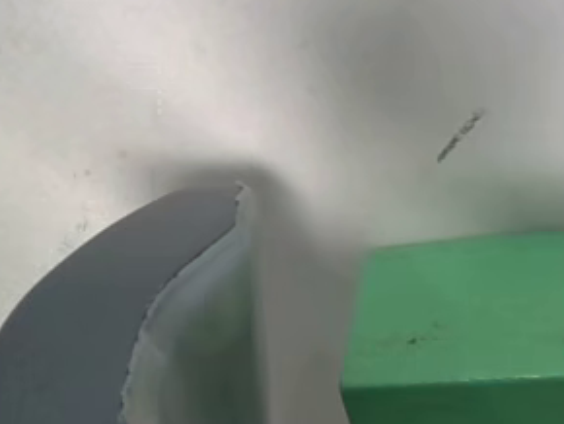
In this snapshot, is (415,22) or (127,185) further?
(127,185)

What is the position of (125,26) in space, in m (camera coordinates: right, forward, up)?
(-0.029, 0.141, 0.034)

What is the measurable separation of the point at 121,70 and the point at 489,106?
6.8 cm

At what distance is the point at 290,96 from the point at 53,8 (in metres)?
0.047

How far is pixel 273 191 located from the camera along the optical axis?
15.4 cm

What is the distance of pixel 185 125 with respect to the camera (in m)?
0.150

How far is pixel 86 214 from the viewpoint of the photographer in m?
0.167

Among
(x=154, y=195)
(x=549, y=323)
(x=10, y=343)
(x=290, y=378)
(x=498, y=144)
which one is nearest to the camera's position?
(x=10, y=343)

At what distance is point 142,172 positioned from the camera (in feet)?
0.518

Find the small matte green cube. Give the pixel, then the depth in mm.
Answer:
(473, 366), 114 mm

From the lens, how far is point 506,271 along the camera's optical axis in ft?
0.441

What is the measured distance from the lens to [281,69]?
0.140m

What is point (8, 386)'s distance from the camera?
0.265 feet

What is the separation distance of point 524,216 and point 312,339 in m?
0.055

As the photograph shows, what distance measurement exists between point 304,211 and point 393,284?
0.027 m

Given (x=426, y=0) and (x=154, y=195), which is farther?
(x=154, y=195)

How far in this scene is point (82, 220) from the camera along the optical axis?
0.168 m

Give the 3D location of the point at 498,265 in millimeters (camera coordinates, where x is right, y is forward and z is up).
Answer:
(38, 137, -10)
